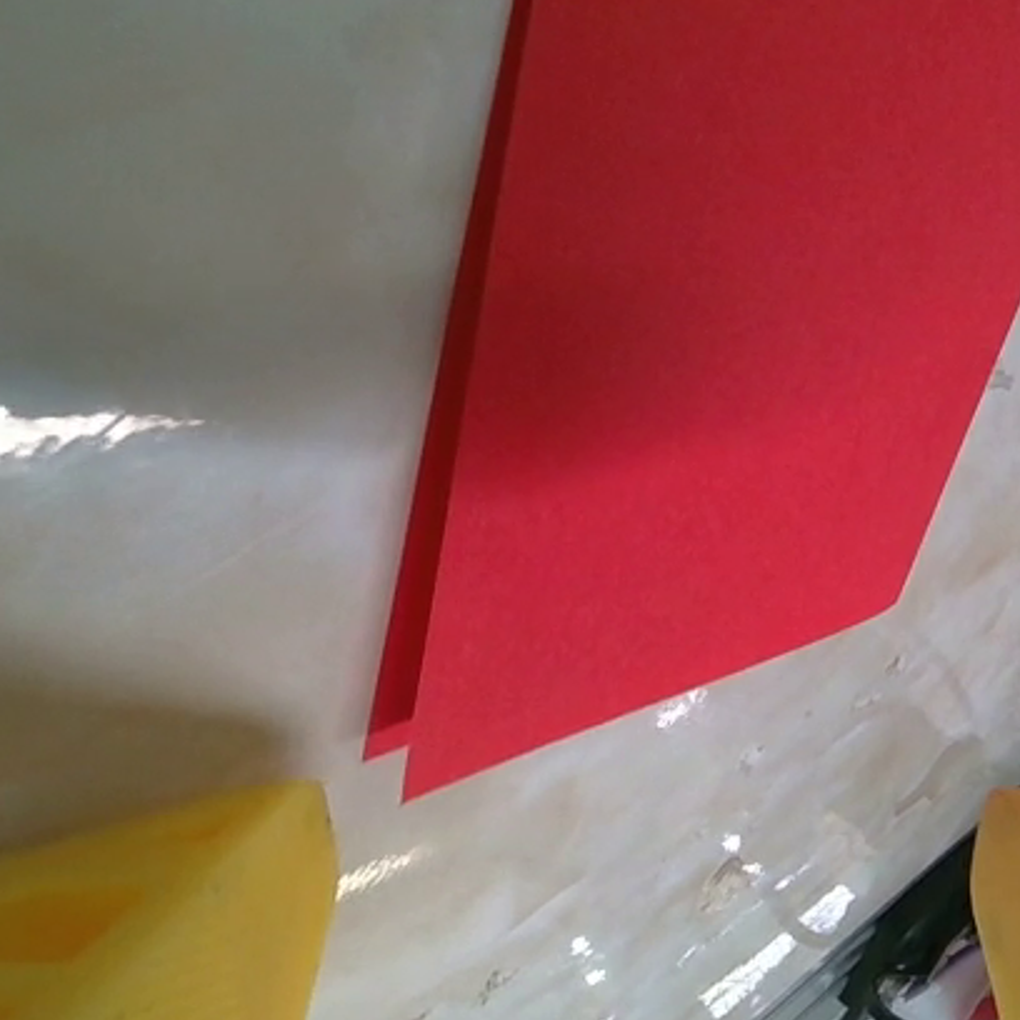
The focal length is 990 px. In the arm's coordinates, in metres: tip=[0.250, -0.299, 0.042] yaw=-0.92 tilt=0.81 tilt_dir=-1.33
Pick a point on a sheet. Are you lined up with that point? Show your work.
Sheet: at (766, 291)
Spot straight below the gripper: (488, 664)
Offset right in the image: about 0.041 m
Offset up in the image: about 0.031 m
Image right, in the arm's axes = (cos(yaw), sin(yaw)) = (cos(-0.92), sin(-0.92)) = (0.606, -0.796)
Image up, in the arm's axes = (-sin(yaw), cos(yaw)) = (0.796, 0.606)
Move = offset right * image right + offset up * image up = 0.041 * (0.606, -0.796) + 0.031 * (0.796, 0.606) = (0.050, -0.014) m
Goal = tip + move = (0.250, -0.299) + (0.050, -0.014) = (0.300, -0.313) m
Length of the move = sqrt(0.050^2 + (-0.014)^2) = 0.052 m
Lined up (within 0.02 m)? 0.052 >= 0.02, so no
